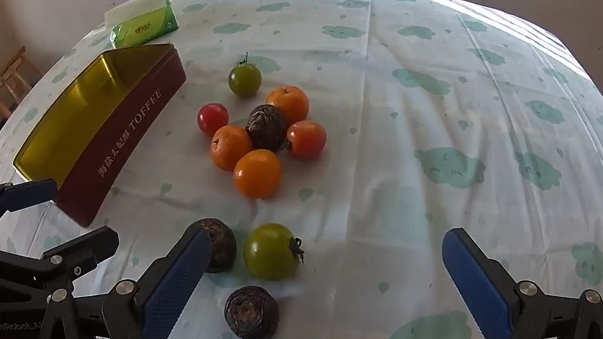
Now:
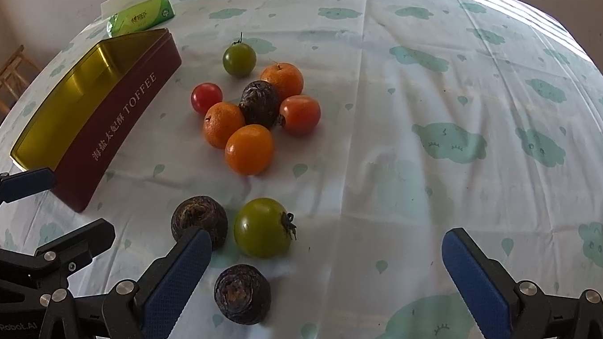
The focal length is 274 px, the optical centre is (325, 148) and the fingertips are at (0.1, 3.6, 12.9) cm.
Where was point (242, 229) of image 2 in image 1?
[252, 252]
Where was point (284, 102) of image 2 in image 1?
[291, 128]
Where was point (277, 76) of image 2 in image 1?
[283, 100]
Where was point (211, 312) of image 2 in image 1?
[221, 329]
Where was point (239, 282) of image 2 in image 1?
[249, 303]
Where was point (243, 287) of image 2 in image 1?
[253, 307]
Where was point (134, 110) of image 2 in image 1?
[140, 126]
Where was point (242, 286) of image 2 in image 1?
[252, 307]
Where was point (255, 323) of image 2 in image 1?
out of view
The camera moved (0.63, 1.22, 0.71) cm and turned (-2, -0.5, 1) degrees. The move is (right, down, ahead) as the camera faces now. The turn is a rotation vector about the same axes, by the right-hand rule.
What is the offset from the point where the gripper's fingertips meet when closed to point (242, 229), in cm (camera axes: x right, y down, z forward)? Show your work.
Same point in image 1: (252, 252)
Lens distortion: small
Without the rotation = (252, 252) rotated by (2, 0.5, -1) degrees = (257, 242)
Shift in x = 257 - 242 = 15 px
Pixels from centre = 257 - 325 = -68 px
Depth = (focal length · move right - pixels from centre · move ahead) / shift = (274 · 0.63 - (-68) · 0.71) / 15 = (172.62 - (-48.28)) / 15 = 220.9 / 15 = 14.7 cm
Right of the camera ≈ -4.7 cm
Down from the camera ≈ 4.6 cm
From the fingertips = (right, down, depth) - fingertips = (-4.7, 4.6, 14.7) - (0.1, 3.6, 12.9) = (-4.8, 1.0, 1.8) cm
Between the fingers? maybe
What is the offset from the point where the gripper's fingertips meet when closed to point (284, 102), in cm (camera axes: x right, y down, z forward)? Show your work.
Same point in image 1: (291, 128)
Lens distortion: small
Without the rotation = (291, 128) rotated by (2, 0.5, -1) degrees = (293, 119)
Shift in y = 119 - 102 = 17 px
Pixels from centre = 119 - 148 = -29 px
Depth = (focal length · move down - pixels from centre · move ahead) / shift = (274 · 1.22 - (-29) · 0.71) / 17 = (334.28 - (-20.59)) / 17 = 354.87 / 17 = 20.9 cm
Right of the camera = (x - centre x) · depth / focal length = (284 - 325) · 20.9 / 274 = -3.1 cm
Down from the camera = (y - centre y) · depth / focal length = (102 - 148) · 20.9 / 274 = -3.5 cm
From the fingertips = (right, down, depth) - fingertips = (-3.1, -3.5, 20.9) - (0.1, 3.6, 12.9) = (-3.2, -7.1, 8.0) cm
Between the fingers? no
